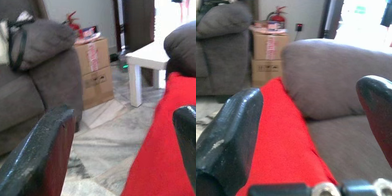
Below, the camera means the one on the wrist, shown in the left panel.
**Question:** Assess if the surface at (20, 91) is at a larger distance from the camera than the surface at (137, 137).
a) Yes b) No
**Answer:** b)

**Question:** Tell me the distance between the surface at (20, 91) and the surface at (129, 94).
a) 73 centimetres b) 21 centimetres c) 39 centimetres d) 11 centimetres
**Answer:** a)

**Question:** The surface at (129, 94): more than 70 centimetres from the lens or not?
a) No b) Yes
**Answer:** b)

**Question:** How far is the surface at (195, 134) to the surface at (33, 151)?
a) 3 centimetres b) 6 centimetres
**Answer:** b)

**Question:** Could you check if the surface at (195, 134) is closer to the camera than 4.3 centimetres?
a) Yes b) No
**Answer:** b)

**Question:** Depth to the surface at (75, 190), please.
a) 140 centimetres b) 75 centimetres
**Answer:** b)

